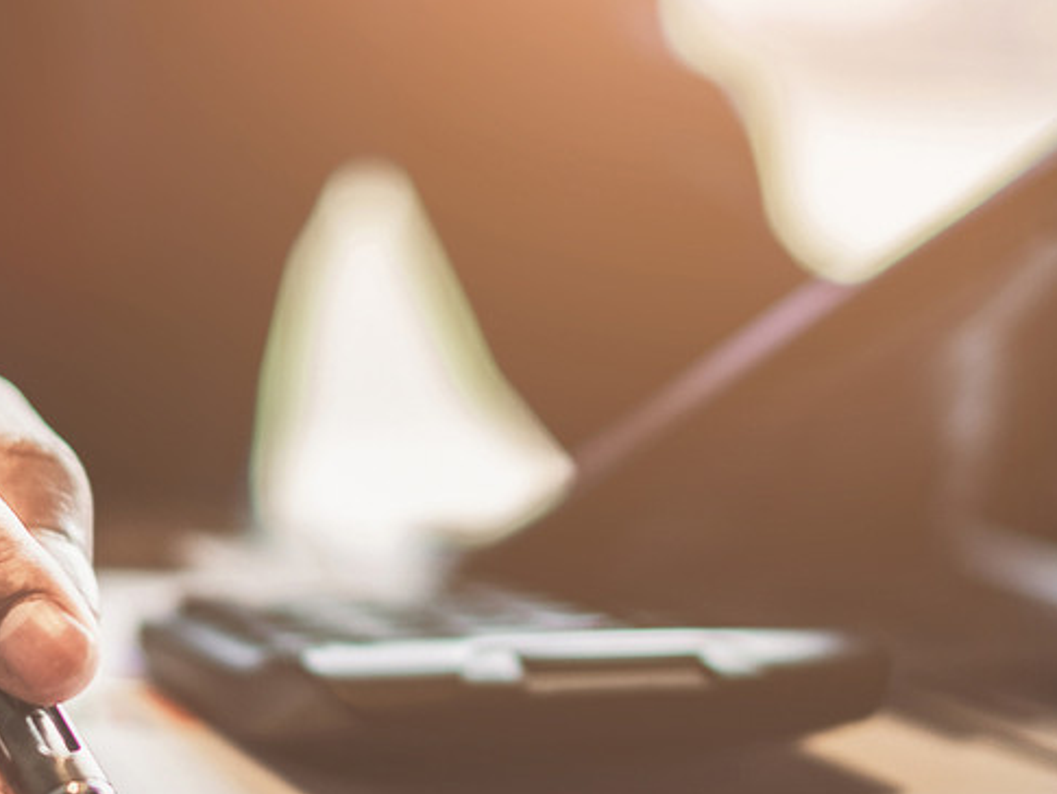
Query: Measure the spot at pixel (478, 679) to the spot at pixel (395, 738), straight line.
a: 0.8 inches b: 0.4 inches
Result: a
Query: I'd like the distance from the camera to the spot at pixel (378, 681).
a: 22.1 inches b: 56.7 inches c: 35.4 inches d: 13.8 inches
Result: d
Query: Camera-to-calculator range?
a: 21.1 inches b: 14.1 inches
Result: b
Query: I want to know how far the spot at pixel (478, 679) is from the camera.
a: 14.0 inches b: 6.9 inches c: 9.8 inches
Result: a
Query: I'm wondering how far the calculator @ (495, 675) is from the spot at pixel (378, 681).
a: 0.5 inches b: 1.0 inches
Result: b
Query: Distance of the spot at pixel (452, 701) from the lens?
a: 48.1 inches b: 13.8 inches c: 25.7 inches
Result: b
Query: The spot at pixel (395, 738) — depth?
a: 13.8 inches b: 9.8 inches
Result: a
